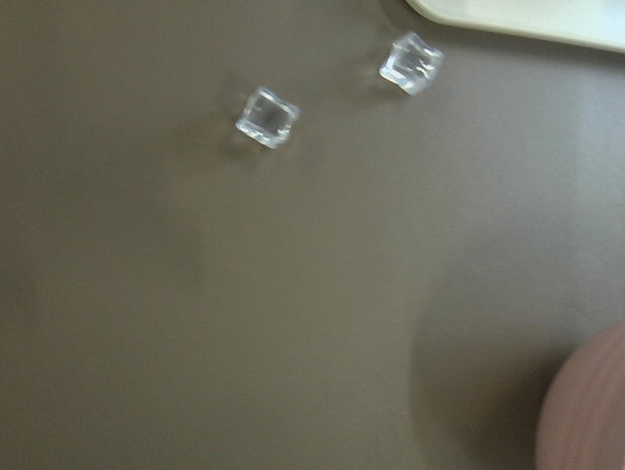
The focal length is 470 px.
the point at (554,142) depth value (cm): 33.0
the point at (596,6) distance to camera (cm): 32.8
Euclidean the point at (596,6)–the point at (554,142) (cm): 9.9
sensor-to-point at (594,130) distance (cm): 33.9
